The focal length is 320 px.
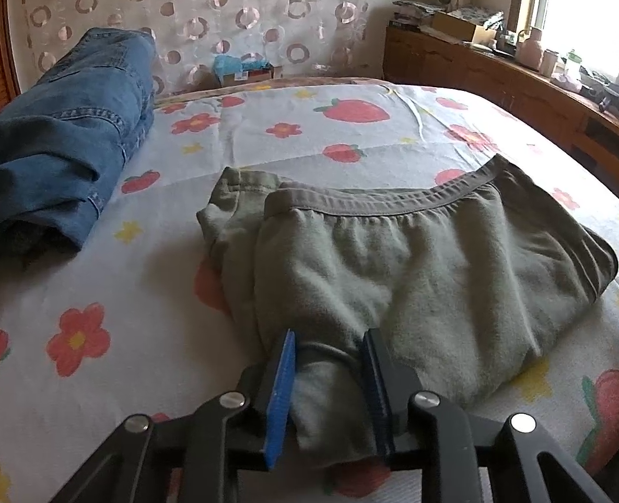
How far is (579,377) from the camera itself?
113 millimetres

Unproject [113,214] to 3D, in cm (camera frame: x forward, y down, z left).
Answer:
(19.9, -2.7, 14.2)

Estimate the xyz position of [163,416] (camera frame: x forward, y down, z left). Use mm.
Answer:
(109, 67, 61)

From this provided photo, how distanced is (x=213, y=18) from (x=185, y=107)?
66.04 inches

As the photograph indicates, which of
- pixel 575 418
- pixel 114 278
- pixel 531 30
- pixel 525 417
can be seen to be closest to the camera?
pixel 525 417

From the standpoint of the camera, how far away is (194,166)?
0.242 meters

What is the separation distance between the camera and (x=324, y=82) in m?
1.276

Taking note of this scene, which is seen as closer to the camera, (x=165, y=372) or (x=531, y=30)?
(x=165, y=372)

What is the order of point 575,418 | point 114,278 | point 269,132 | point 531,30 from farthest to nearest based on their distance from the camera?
point 531,30, point 269,132, point 114,278, point 575,418

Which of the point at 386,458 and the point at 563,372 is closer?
the point at 386,458

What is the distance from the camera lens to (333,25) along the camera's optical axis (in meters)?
1.664

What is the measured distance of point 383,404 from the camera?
7.5 cm

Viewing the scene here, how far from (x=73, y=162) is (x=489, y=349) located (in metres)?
0.240

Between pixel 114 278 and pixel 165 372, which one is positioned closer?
pixel 165 372

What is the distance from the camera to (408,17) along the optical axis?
5.277ft

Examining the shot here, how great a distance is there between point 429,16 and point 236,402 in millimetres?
2140

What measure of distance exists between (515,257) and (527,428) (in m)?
0.118

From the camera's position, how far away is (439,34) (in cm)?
143.0

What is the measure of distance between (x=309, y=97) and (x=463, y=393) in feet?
1.179

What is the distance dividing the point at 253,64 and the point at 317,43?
436 millimetres

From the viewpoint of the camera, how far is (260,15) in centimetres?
153.1

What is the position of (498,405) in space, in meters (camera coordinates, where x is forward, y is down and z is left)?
(0.111, 0.068, -0.082)

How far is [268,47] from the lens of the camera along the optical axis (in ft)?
5.556
